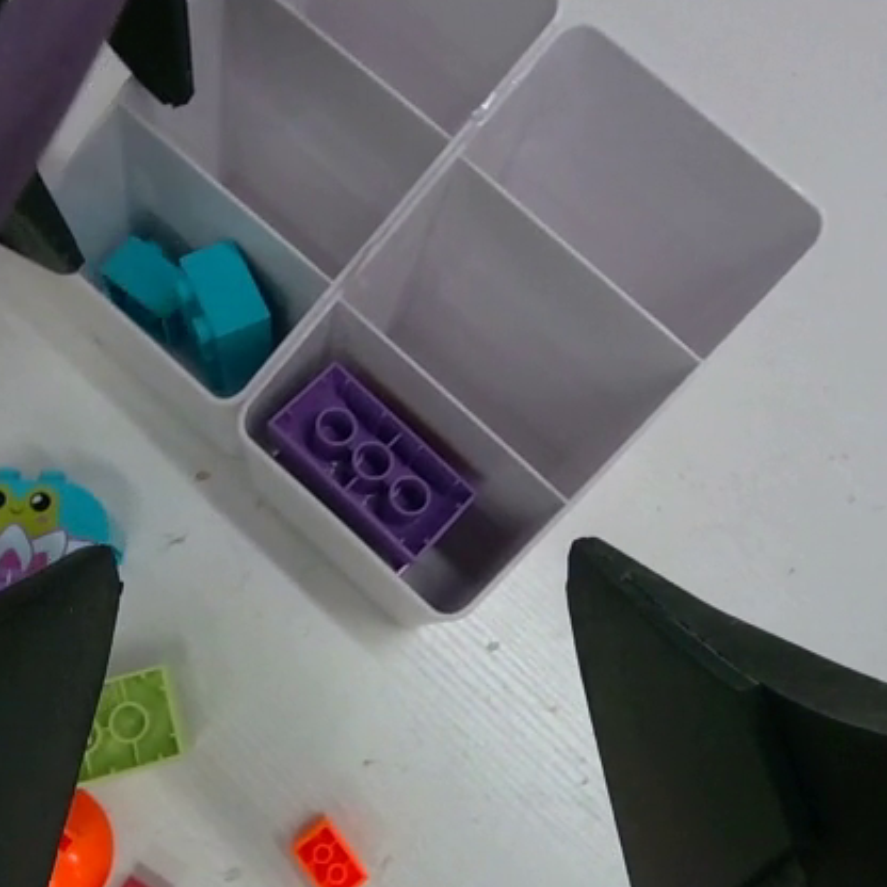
Input: If the lime green brick at pixel (137, 732) were slid straight up to the top edge of the photo, would it still be in the left half?
Output: Yes.
Input: Leave the rightmost of the two items and take the other. Which one gets taken, the purple brick at pixel (340, 440) or the lime green brick at pixel (137, 732)?
Output: The lime green brick.
